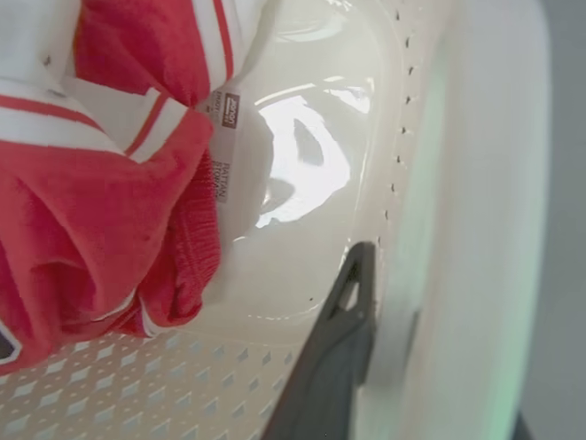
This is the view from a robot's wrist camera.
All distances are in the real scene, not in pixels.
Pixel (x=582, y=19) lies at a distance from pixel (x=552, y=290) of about 5.1in.
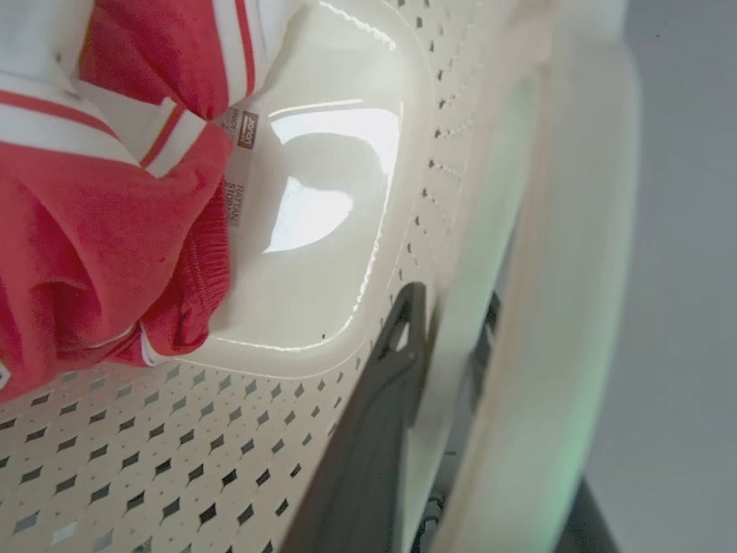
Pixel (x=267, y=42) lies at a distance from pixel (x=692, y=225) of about 15.6in.
